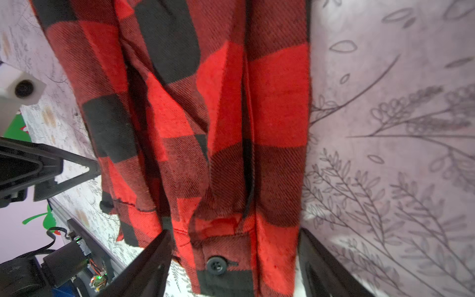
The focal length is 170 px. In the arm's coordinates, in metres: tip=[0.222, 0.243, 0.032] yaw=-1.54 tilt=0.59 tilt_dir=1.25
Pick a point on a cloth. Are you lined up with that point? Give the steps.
Cloth: at (188, 77)
Where the gripper would land: (232, 240)
Error right in the picture ≈ -0.030 m
Error up in the picture ≈ 0.082 m
Picture right, in the arm's axes = (cos(yaw), sin(yaw)) = (cos(-1.54), sin(-1.54)) = (0.031, -1.000)
Picture up, in the arm's axes = (-sin(yaw), cos(yaw)) = (1.000, 0.031)
Move = error right × picture right + error up × picture up = -0.030 × (0.031, -1.000) + 0.082 × (1.000, 0.031) = (0.081, 0.033) m
Target = tip + move = (0.222, 0.243) + (0.081, 0.033) = (0.303, 0.276) m
Distance to move = √(0.081² + 0.033²) = 0.087 m
Lined up (within 0.02 m)? 0.087 ≥ 0.02, so no
